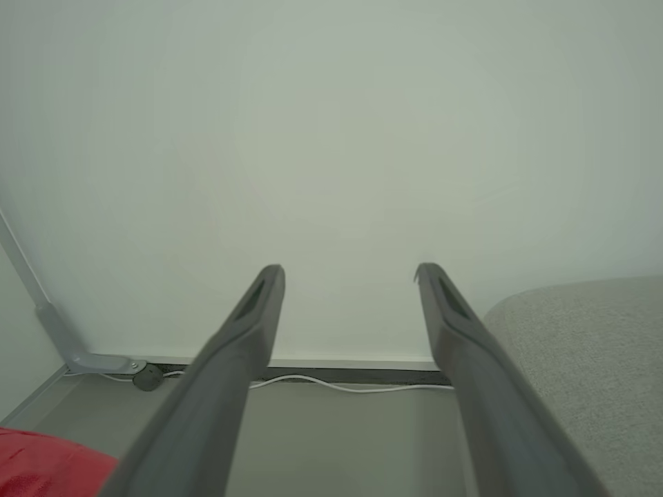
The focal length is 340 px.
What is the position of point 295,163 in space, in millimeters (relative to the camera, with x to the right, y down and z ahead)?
(-58, -139, 556)

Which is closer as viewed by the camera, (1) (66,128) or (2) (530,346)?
(2) (530,346)

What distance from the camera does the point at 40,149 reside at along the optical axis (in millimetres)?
639

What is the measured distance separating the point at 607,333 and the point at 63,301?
1.028 metres

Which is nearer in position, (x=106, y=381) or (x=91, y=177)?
(x=91, y=177)

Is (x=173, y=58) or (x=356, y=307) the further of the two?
(x=356, y=307)

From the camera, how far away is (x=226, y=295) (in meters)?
0.709

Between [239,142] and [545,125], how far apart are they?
457 mm

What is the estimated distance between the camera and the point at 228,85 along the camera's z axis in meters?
0.521

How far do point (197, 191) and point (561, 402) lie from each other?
1.949 ft

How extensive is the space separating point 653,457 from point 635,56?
1.522ft

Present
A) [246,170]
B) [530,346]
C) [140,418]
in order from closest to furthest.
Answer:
[530,346], [246,170], [140,418]

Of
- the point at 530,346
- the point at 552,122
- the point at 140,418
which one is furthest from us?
the point at 140,418

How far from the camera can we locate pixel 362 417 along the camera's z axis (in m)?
0.631

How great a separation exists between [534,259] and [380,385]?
378 mm

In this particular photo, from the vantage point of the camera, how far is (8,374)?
725 mm

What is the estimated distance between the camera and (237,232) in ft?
2.088

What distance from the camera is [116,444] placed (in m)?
0.684

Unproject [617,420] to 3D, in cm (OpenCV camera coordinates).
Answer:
(20.8, 12.6, 23.8)

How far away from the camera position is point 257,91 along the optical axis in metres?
0.517

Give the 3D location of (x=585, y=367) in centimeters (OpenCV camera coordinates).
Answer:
(21.9, 10.3, 28.5)

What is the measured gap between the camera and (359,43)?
462 millimetres

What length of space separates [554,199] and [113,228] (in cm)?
79.7
